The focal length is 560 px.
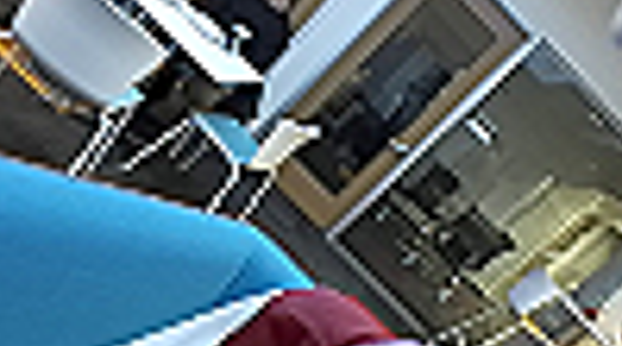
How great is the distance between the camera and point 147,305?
104.9 centimetres

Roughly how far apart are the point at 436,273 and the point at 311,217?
1.160 meters

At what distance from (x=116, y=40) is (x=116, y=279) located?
1339mm

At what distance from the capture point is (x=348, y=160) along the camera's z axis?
14.371ft

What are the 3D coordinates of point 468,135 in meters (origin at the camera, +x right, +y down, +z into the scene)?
(1.244, -0.296, 4.440)

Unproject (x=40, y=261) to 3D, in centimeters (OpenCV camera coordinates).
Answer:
(-39.6, 13.1, 84.2)

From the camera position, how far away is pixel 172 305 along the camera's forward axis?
3.606 ft

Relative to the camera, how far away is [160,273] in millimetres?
1026

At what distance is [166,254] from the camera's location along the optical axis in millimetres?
1021

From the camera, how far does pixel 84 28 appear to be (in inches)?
80.80

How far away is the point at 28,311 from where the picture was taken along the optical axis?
871mm

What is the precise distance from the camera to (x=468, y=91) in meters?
4.235

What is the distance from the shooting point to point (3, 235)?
78.5cm

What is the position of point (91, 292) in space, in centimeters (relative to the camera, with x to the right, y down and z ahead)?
(-36.2, 19.8, 93.6)
